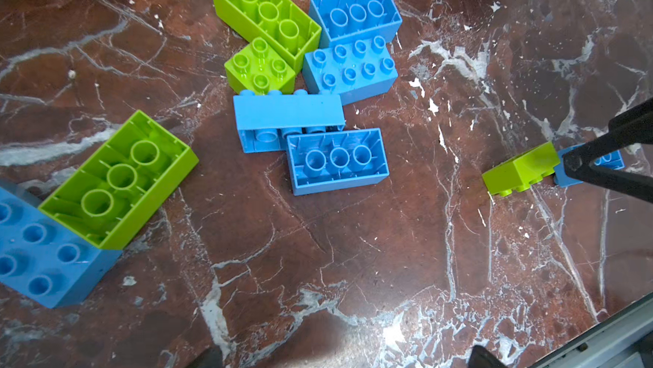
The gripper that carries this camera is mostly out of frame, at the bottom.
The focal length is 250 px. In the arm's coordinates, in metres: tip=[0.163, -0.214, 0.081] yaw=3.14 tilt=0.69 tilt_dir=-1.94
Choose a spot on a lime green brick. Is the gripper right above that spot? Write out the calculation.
Lime green brick: pixel (276, 20)
Where the gripper would land: (310, 322)
Error right in the picture ~ -0.030 m
Error up in the picture ~ 0.184 m
Picture right, in the arm's axes = (cos(yaw), sin(yaw)) = (cos(3.14), sin(3.14)) = (-1.000, 0.002)
Picture up, in the arm's axes = (-sin(yaw), cos(yaw)) = (-0.002, -1.000)
Move = error right * picture right + error up * picture up = -0.030 * (-1.000, 0.002) + 0.184 * (-0.002, -1.000) = (0.030, -0.184) m
Goal = tip + move = (0.163, -0.214) + (0.030, -0.184) = (0.193, -0.398) m
Length of the move = sqrt(0.030**2 + (-0.184)**2) = 0.186 m
Lined up (within 0.02 m)? 0.186 >= 0.02, so no
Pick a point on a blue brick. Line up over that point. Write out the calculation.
Blue brick: pixel (273, 116)
Where the gripper would land: (310, 322)
Error right in the picture ~ -0.029 m
Error up in the picture ~ 0.114 m
Picture right, in the arm's axes = (cos(yaw), sin(yaw)) = (cos(3.14), sin(3.14)) = (-1.000, 0.002)
Picture up, in the arm's axes = (-sin(yaw), cos(yaw)) = (-0.002, -1.000)
Move = error right * picture right + error up * picture up = -0.029 * (-1.000, 0.002) + 0.114 * (-0.002, -1.000) = (0.029, -0.114) m
Goal = tip + move = (0.163, -0.214) + (0.029, -0.114) = (0.192, -0.328) m
Length of the move = sqrt(0.029**2 + (-0.114)**2) = 0.118 m
Lined up already (within 0.02 m)? 0.118 >= 0.02, so no
